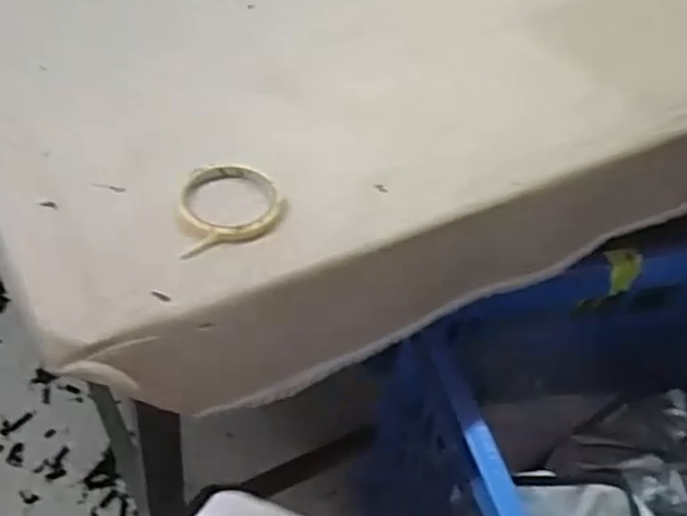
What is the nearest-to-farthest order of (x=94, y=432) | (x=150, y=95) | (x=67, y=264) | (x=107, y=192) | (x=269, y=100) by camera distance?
1. (x=67, y=264)
2. (x=107, y=192)
3. (x=150, y=95)
4. (x=269, y=100)
5. (x=94, y=432)

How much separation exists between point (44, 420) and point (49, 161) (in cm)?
78.1

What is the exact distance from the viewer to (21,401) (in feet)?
4.25

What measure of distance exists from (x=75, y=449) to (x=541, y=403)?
77.7 centimetres

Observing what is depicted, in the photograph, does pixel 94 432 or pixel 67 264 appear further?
pixel 94 432

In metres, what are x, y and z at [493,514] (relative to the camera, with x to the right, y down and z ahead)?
(0.138, 0.236, 0.691)

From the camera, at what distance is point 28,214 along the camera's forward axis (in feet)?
1.99

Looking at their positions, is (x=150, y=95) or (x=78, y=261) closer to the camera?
(x=78, y=261)

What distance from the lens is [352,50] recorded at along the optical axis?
0.91 metres

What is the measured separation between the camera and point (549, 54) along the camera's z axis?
927 mm

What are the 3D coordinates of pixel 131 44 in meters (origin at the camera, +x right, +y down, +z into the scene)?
(-0.237, -0.239, 0.811)

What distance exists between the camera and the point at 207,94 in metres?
0.80

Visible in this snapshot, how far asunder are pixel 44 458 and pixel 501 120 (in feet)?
3.04

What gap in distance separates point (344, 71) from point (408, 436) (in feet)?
1.53

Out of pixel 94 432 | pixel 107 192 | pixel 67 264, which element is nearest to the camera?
pixel 67 264

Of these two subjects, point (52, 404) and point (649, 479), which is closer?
point (649, 479)

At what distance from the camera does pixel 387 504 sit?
3.434 ft

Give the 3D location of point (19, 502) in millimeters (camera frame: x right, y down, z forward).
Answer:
(-531, 400, 1163)

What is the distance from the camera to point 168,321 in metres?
0.55

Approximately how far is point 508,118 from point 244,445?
690 mm

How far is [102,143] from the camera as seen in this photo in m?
0.68

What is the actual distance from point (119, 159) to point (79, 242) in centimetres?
11.3

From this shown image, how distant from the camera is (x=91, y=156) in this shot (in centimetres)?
66.7
